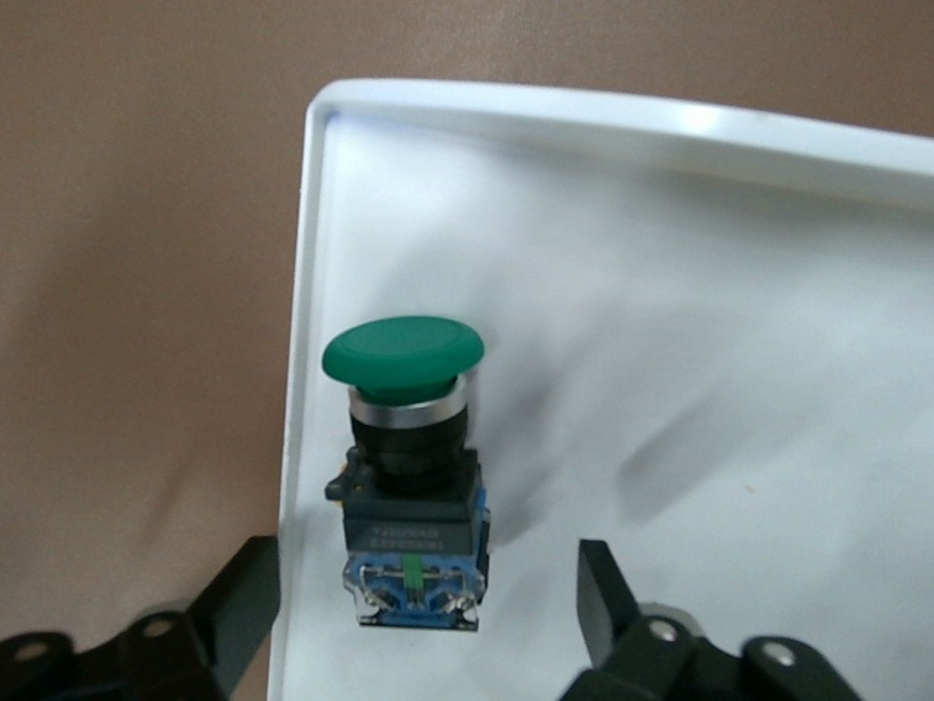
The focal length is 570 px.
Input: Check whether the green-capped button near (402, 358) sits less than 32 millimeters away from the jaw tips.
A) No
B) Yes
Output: A
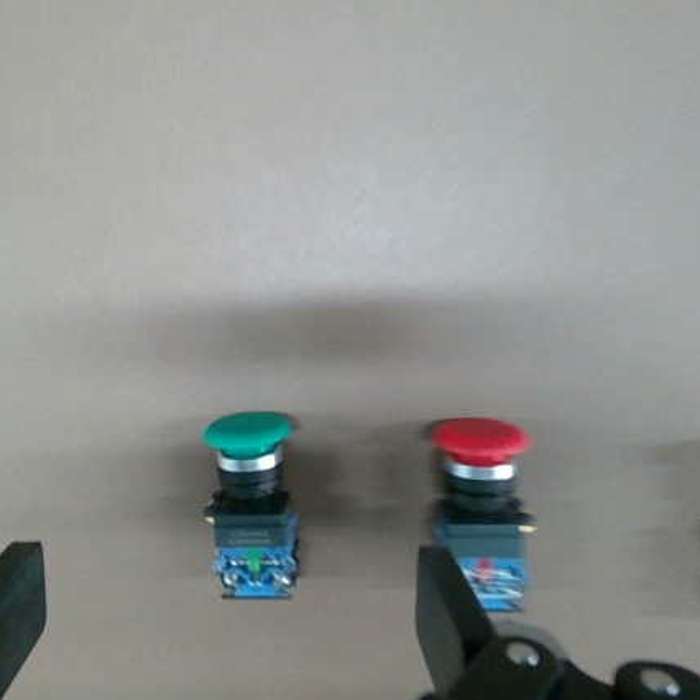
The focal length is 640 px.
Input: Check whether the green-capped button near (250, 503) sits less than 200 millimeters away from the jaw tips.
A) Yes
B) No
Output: A
